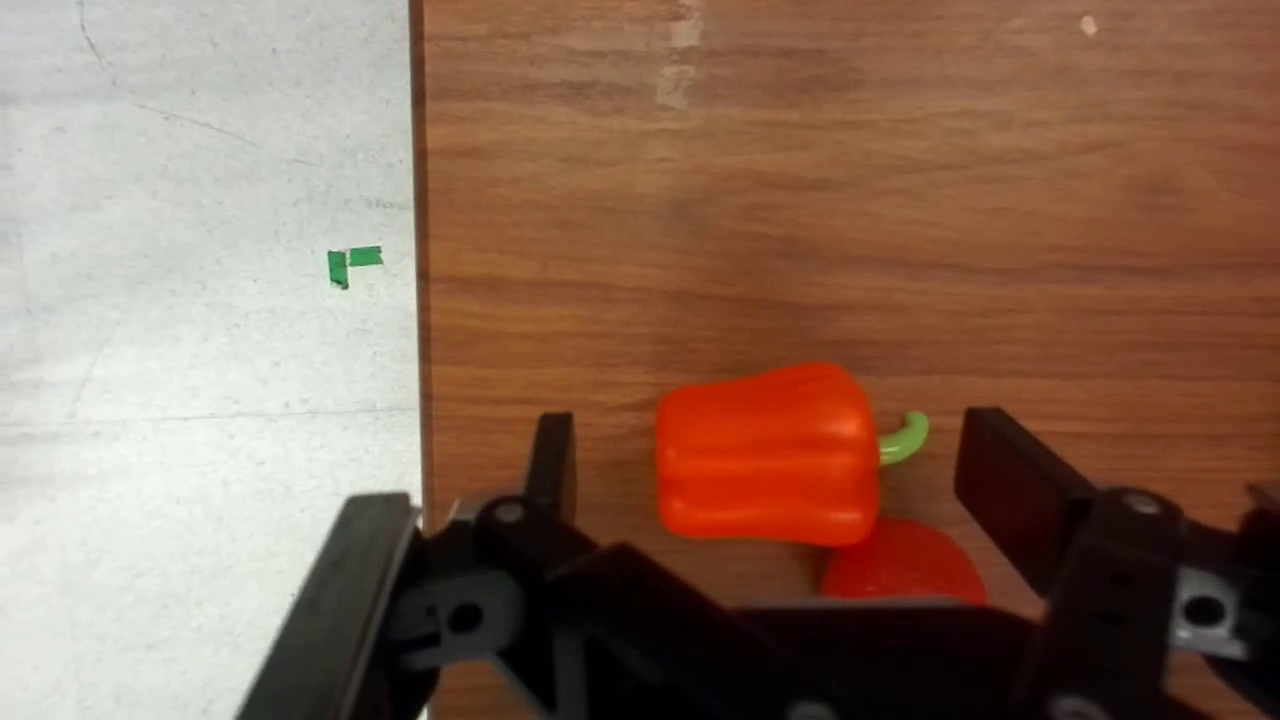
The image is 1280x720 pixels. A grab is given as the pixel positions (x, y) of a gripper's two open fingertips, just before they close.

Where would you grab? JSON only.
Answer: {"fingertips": [[618, 439], [889, 437]]}

